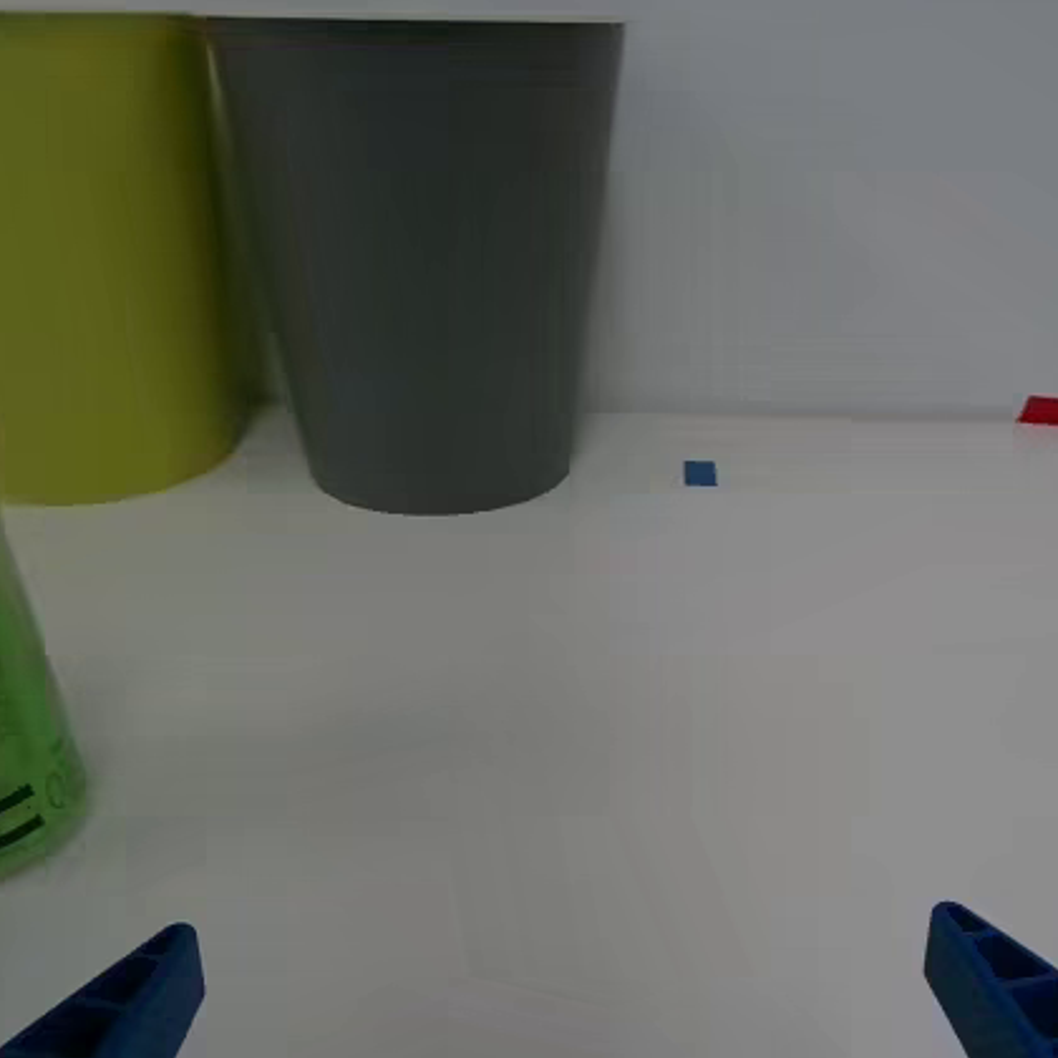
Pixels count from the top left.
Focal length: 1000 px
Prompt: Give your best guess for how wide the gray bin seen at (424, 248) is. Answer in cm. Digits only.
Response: 16.2

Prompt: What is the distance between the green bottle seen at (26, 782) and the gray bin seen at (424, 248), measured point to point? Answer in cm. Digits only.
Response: 28.6

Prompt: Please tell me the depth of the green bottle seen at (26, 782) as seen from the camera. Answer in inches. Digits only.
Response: 11.6

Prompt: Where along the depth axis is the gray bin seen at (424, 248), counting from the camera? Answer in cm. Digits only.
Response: 44.4

